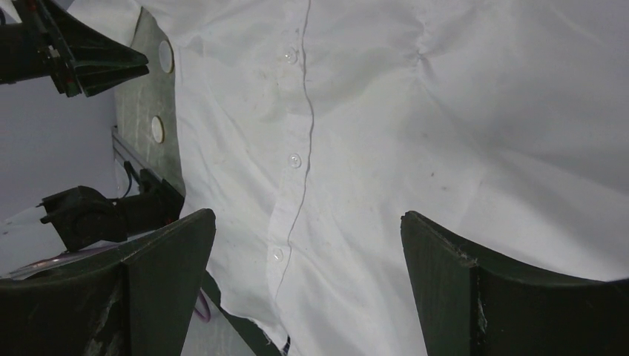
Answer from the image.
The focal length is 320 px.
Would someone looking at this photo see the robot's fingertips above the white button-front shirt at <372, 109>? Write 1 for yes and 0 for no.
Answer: 0
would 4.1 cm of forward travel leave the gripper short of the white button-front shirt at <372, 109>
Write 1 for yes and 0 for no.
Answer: 1
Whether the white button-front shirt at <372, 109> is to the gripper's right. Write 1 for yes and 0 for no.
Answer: 1
